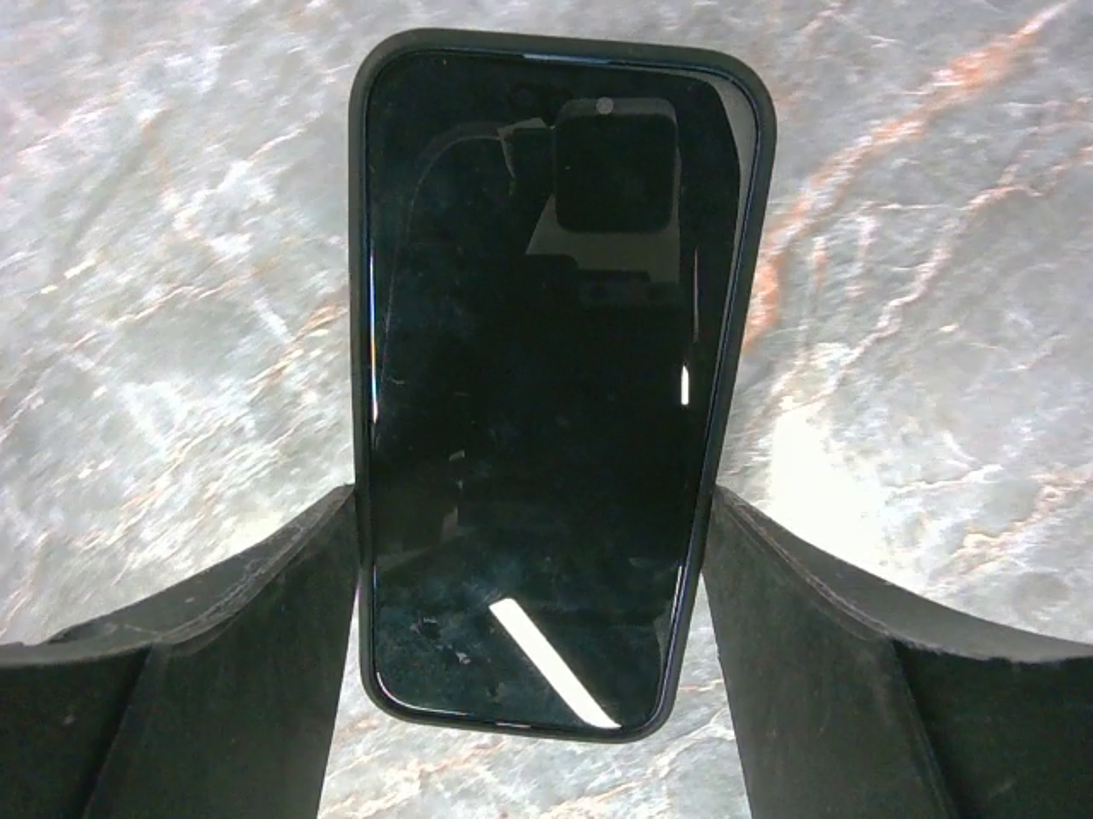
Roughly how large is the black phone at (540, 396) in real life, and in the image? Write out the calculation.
Physical size ≈ 14.8 cm
Edges: (515, 732), (568, 40)
Size in the image = √((568 - 515)² + (732 - 40)²) = 694 px
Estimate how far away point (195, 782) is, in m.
0.074
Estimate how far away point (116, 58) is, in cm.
22.7
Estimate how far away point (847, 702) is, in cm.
7.8
